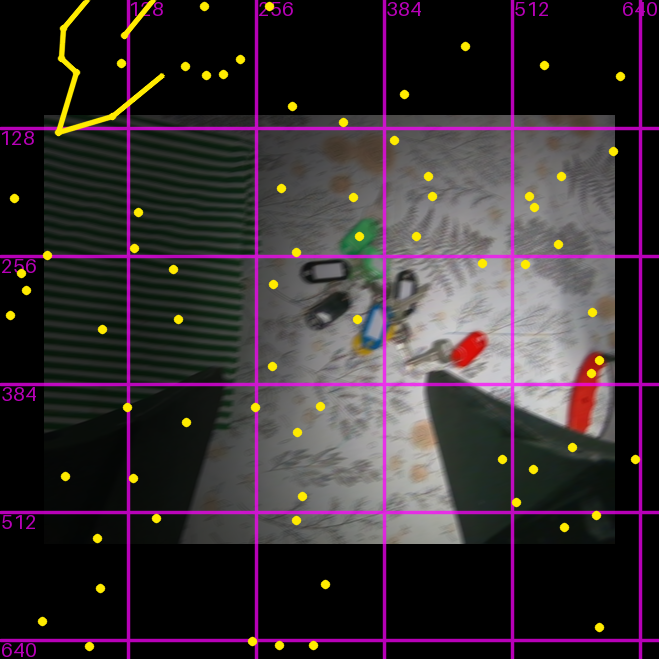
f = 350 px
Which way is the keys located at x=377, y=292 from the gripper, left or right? right
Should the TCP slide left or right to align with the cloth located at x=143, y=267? left
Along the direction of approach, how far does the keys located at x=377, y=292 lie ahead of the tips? 177 mm
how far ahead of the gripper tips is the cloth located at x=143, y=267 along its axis 156 mm
